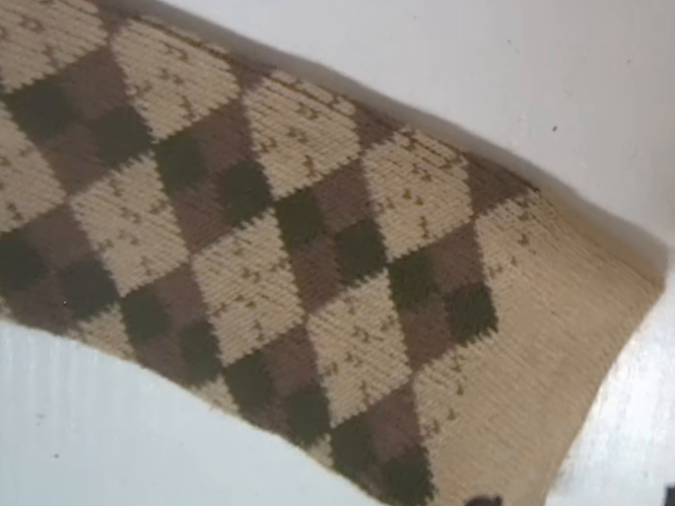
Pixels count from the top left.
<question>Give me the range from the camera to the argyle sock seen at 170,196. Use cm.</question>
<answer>17.3</answer>
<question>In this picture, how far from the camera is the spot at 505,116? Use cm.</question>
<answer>14.0</answer>
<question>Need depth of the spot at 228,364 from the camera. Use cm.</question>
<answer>18.1</answer>
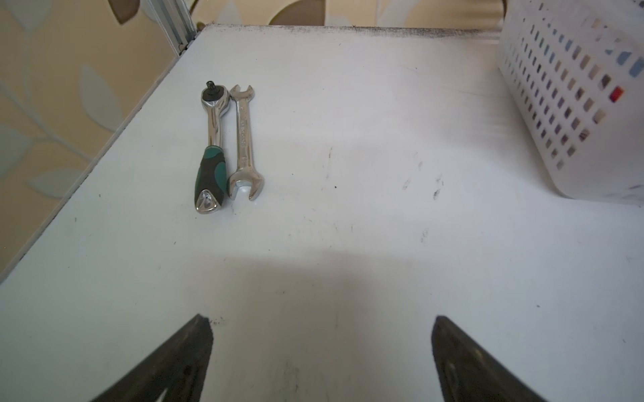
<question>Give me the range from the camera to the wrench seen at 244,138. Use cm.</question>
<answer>22.1</answer>
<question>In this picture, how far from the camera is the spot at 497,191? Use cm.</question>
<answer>18.5</answer>
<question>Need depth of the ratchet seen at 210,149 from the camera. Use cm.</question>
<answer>20.7</answer>
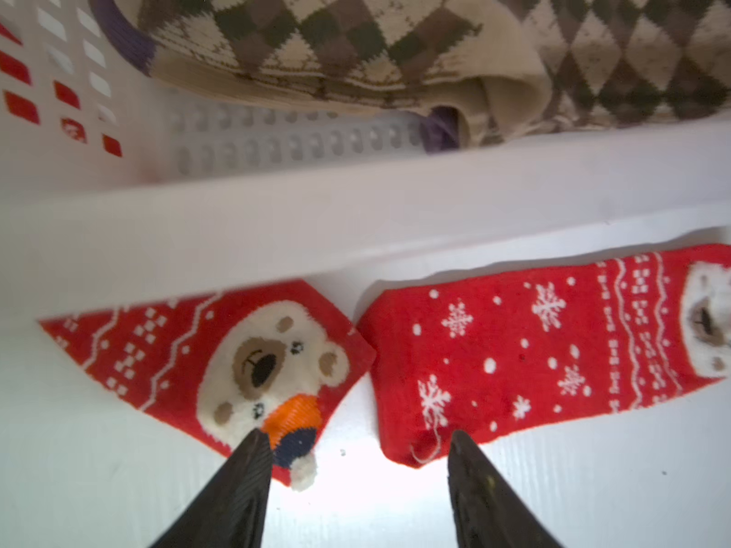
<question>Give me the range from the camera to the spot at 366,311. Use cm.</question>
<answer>14.6</answer>
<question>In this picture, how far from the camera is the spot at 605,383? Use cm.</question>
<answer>17.0</answer>
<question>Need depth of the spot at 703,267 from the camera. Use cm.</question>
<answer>18.3</answer>
